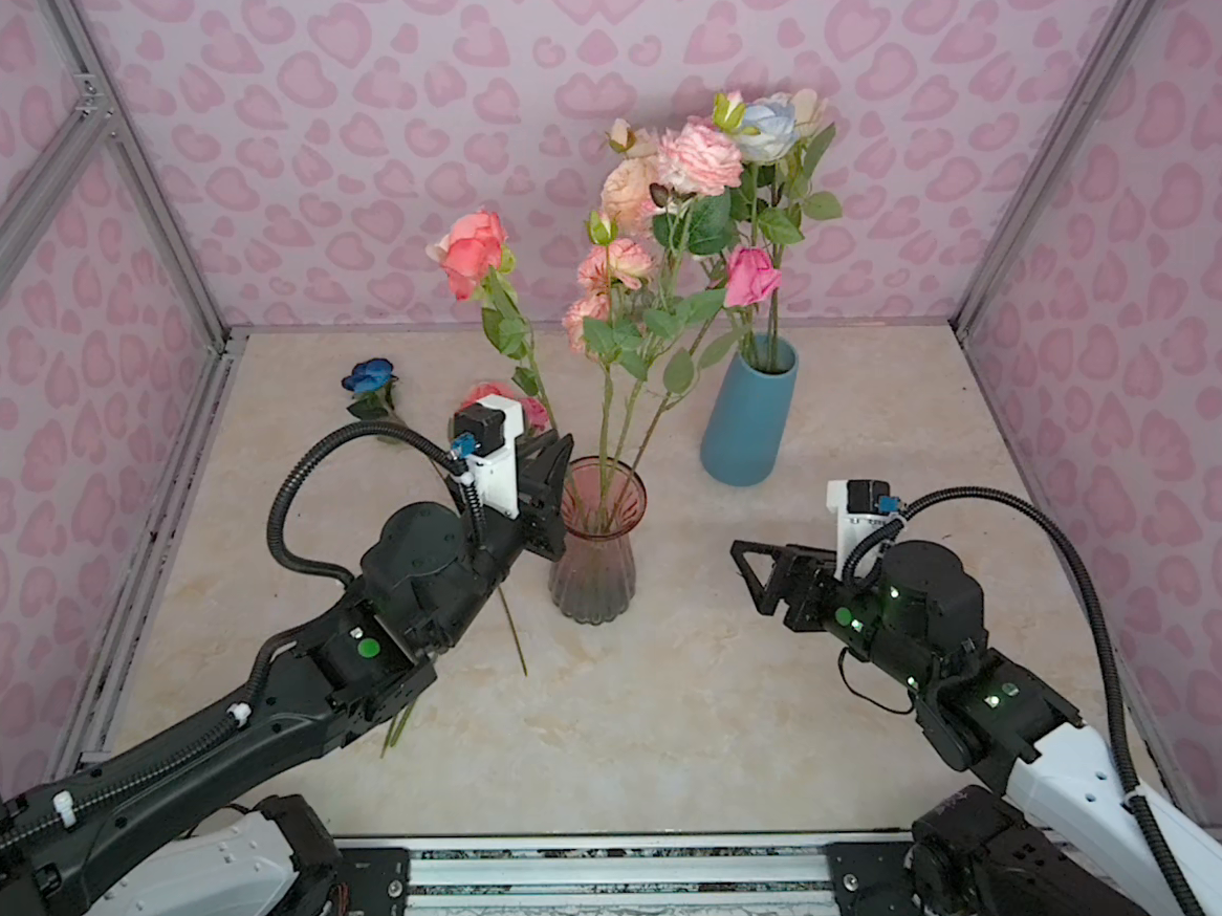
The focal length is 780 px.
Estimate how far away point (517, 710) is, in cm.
86.2
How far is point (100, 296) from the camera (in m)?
0.987
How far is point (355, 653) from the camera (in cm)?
54.9
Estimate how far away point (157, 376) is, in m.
1.127
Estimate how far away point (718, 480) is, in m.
1.051
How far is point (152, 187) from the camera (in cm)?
104.6
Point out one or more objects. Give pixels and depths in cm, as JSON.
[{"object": "teal ceramic vase", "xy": [741, 448], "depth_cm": 103.9}, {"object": "aluminium frame diagonal strut", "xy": [5, 235], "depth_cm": 77.2}]
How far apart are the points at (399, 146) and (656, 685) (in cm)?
74.3
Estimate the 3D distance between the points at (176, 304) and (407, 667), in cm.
84.3
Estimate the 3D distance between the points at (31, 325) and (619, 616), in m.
0.733
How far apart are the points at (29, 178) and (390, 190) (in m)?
0.419
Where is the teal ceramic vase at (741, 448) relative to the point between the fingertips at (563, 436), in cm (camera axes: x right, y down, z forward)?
24.1, 3.4, 34.3
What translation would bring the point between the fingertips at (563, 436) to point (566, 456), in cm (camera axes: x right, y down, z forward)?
0.3, 1.7, -1.2
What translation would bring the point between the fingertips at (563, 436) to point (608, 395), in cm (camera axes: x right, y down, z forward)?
4.5, -3.6, 7.5
